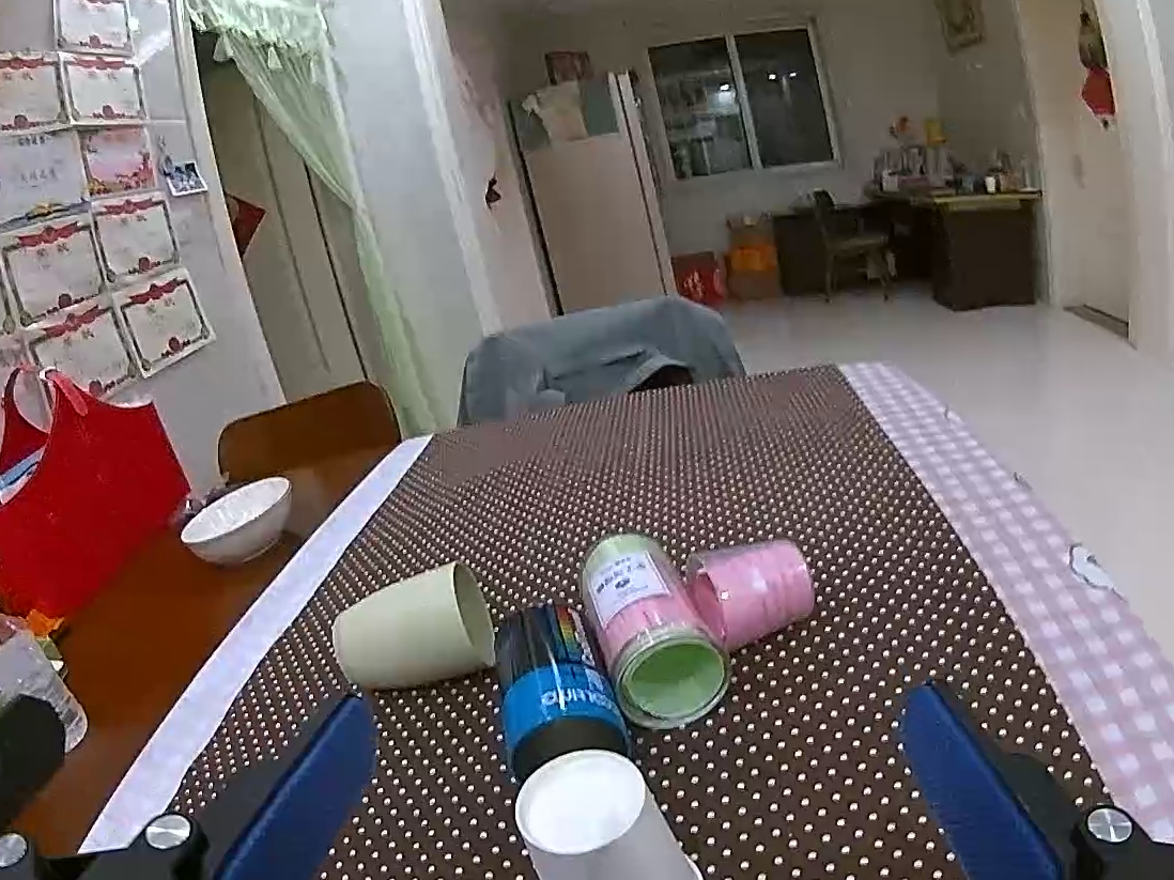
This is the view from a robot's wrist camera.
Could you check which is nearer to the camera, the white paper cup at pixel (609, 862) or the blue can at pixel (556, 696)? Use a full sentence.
Between the blue can at pixel (556, 696) and the white paper cup at pixel (609, 862), the nearer to the camera turns out to be the white paper cup.
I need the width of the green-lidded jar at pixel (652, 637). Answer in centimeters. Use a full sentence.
The real width of the green-lidded jar at pixel (652, 637) is roughly 5.9 cm.
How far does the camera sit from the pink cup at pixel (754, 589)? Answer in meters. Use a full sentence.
The distance from the camera to the pink cup at pixel (754, 589) is 0.398 m.
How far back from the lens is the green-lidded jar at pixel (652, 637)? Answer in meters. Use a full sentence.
The green-lidded jar at pixel (652, 637) sits 0.354 m from the camera.
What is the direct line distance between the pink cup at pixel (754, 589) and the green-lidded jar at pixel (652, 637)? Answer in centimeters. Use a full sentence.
A string stretched from the pink cup at pixel (754, 589) to the green-lidded jar at pixel (652, 637) would measure 8.0 cm.
